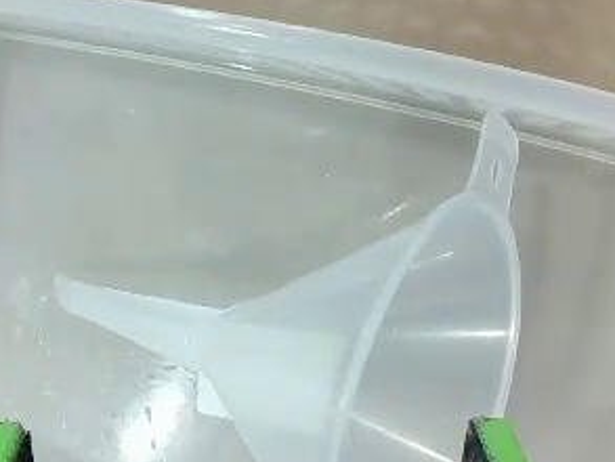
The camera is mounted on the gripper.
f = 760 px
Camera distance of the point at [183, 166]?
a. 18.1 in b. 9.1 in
b.
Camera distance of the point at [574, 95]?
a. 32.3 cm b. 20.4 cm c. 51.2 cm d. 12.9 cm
d.
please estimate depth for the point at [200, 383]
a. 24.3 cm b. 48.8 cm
a.
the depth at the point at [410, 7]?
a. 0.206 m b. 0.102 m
a.
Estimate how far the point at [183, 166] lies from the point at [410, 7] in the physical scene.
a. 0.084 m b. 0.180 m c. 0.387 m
a.
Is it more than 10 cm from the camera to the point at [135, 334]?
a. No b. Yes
b.
